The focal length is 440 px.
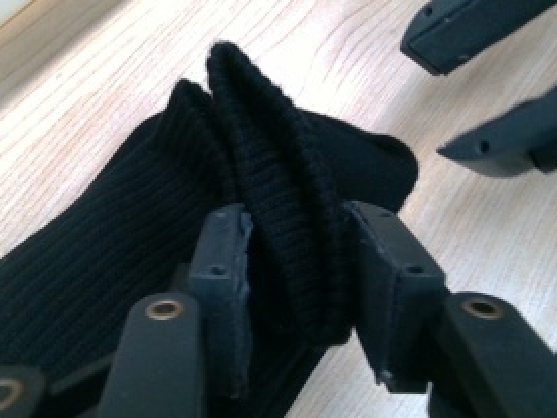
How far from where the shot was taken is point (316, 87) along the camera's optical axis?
0.163 meters

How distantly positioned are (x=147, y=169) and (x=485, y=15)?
0.340 feet

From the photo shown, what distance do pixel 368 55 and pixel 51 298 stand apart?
140mm

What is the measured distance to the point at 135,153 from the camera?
113mm

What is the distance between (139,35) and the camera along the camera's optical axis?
6.25 inches

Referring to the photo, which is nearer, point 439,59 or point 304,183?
point 304,183

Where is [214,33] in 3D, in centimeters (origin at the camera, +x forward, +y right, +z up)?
(16.3, -2.4, 6.6)

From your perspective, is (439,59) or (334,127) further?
(439,59)

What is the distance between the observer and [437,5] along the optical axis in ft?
0.431

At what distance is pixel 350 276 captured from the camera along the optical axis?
92 millimetres

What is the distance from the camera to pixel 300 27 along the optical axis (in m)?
0.169

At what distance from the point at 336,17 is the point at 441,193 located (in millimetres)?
80

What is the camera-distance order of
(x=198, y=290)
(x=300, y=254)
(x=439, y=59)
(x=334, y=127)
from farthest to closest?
(x=439, y=59) → (x=334, y=127) → (x=300, y=254) → (x=198, y=290)

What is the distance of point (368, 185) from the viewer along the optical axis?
0.116 m

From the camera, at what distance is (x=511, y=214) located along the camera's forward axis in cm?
16.0

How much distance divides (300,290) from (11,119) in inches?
4.65

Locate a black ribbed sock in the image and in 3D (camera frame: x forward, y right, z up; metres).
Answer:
[77,246], at (0.093, -0.044, -0.008)

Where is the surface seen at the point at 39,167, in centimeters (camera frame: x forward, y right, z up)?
(14.0, -7.9, 1.4)
